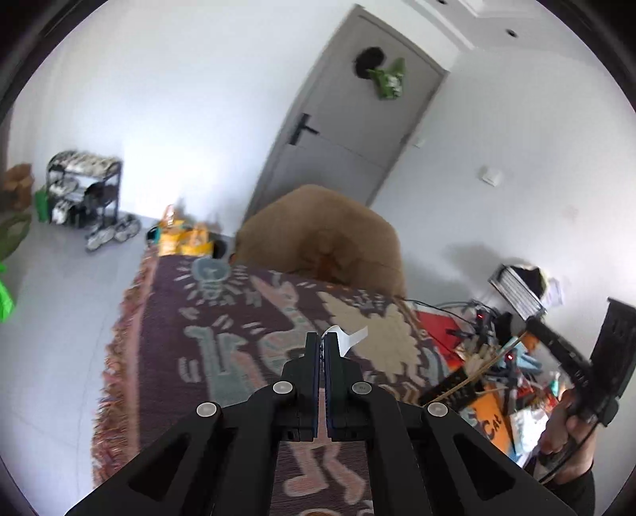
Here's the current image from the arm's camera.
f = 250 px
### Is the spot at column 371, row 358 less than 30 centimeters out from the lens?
no

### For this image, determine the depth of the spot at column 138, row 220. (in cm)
137.8 centimeters

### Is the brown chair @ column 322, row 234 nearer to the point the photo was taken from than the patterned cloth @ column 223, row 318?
no

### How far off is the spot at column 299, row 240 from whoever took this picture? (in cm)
74.3 centimeters

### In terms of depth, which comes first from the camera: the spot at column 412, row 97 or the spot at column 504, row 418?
the spot at column 504, row 418

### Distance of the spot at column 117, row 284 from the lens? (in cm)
100.9 centimeters

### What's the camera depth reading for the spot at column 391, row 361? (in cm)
48.4 centimeters

